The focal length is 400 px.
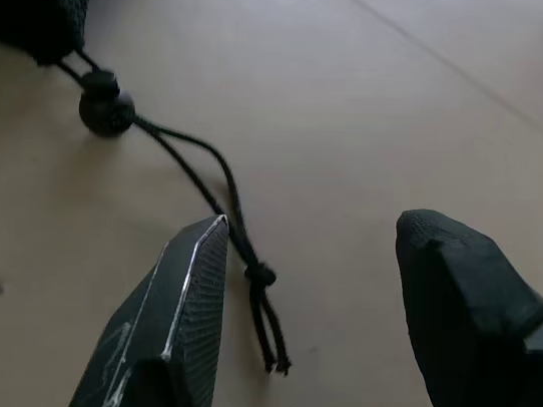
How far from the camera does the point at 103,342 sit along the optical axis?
0.06m

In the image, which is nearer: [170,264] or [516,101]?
[170,264]

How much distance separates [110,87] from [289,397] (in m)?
0.11

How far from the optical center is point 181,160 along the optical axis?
13.4 cm

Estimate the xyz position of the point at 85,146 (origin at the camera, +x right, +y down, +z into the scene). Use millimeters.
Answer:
(-61, -19, 131)

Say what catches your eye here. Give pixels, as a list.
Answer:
- cord (194, 178)

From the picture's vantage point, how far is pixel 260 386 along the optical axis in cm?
10.1

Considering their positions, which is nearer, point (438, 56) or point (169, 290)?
point (169, 290)

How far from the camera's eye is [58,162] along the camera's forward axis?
126mm

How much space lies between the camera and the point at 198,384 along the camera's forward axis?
66mm

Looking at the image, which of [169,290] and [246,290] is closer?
[169,290]

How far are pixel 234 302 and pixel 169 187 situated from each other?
44mm

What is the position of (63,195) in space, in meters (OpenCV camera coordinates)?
(-0.062, -0.002, 0.120)

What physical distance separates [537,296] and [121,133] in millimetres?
125

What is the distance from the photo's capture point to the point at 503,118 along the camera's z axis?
0.643 feet

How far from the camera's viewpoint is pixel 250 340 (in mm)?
106

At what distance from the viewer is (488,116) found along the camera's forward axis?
0.635 feet

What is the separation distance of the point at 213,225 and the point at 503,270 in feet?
0.20
